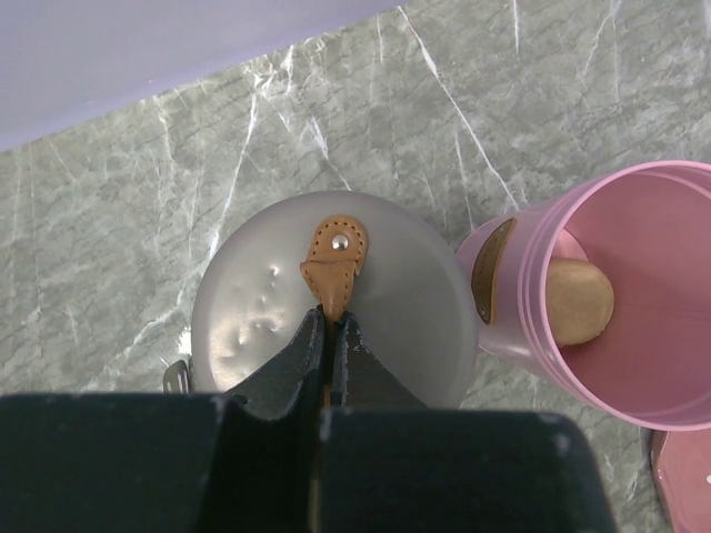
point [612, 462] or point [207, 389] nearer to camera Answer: point [207, 389]
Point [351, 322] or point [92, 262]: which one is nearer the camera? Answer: point [351, 322]
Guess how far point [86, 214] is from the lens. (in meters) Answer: 0.315
